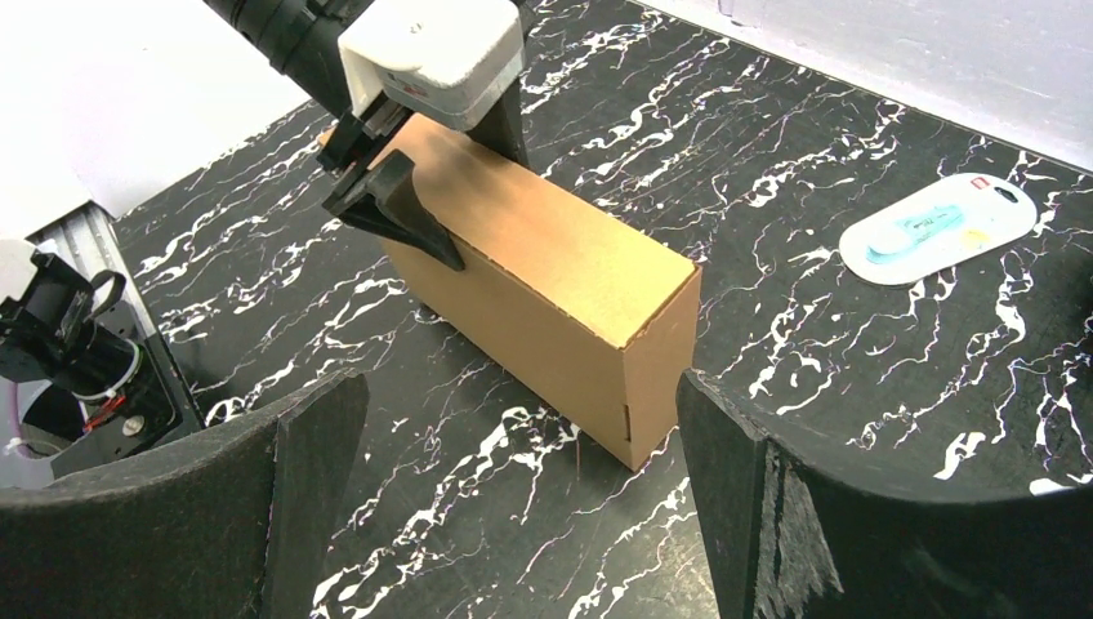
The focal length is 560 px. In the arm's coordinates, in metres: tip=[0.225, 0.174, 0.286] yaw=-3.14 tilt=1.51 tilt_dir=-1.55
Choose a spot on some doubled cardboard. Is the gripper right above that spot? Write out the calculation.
Doubled cardboard: at (571, 299)
Going straight down, the gripper lands at: (611, 582)
Gap right in the picture ≈ 0.004 m
Gap up in the picture ≈ 0.093 m
Picture right, in the arm's axes = (cos(yaw), sin(yaw)) = (cos(-3.14), sin(-3.14)) = (-1.000, -0.002)
Picture up, in the arm's axes = (-sin(yaw), cos(yaw)) = (0.002, -1.000)
Move = gap right × picture right + gap up × picture up = 0.004 × (-1.000, -0.002) + 0.093 × (0.002, -1.000) = (-0.004, -0.093) m
Goal = tip + move = (0.225, 0.174) + (-0.004, -0.093) = (0.221, 0.081) m
Distance to move = √((-0.004)² + (-0.093)²) = 0.093 m
Lined up (within 0.02 m)? 0.093 ≥ 0.02, so no
